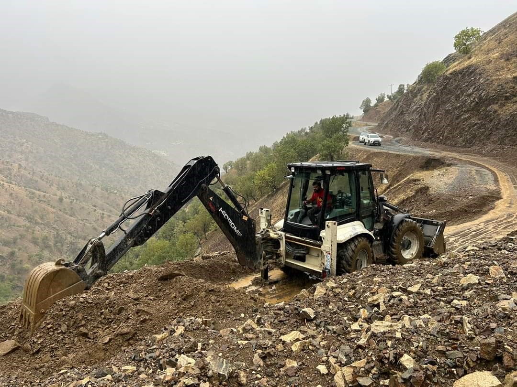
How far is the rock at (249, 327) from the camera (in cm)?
418.0
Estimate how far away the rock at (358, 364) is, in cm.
311.1
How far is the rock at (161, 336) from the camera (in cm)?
399.6
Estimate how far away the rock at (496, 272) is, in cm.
466.4
